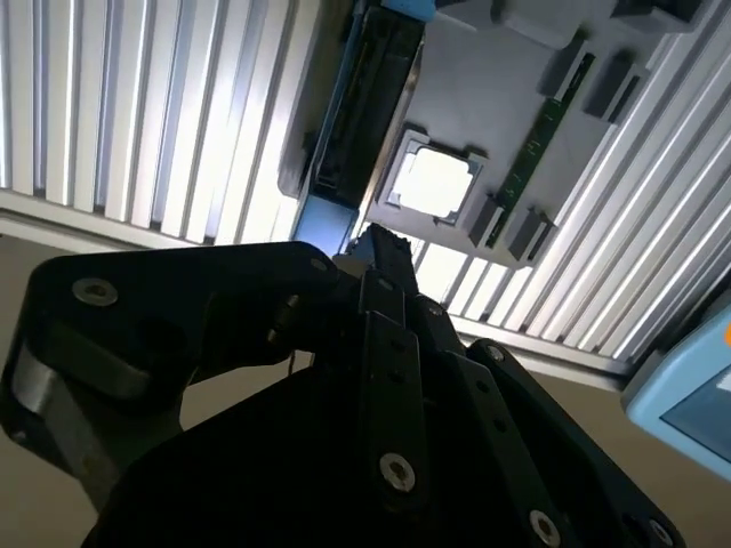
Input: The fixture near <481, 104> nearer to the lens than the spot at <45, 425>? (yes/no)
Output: no
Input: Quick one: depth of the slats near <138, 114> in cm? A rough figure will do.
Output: about 30 centimetres
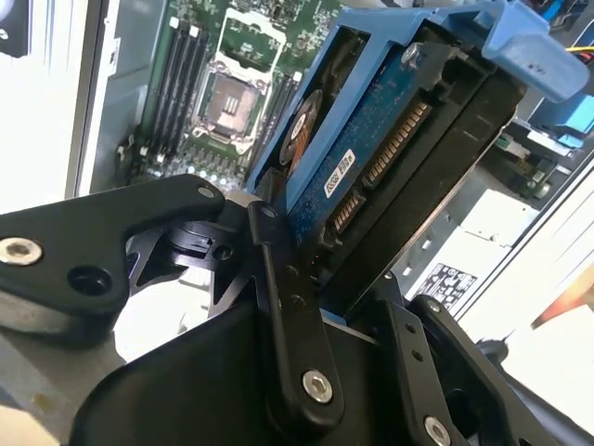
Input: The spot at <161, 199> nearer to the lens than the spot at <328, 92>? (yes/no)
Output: yes
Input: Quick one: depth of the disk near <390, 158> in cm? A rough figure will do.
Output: about 10 centimetres
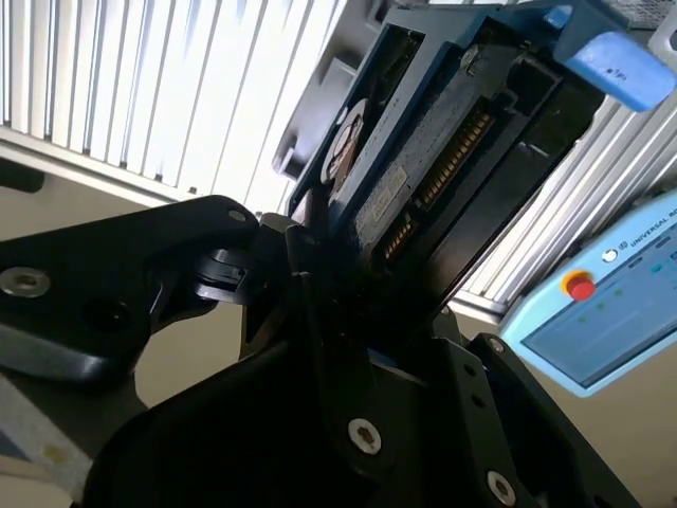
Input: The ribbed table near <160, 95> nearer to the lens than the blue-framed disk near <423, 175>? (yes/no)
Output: no
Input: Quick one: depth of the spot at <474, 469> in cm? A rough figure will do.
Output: about 7 centimetres
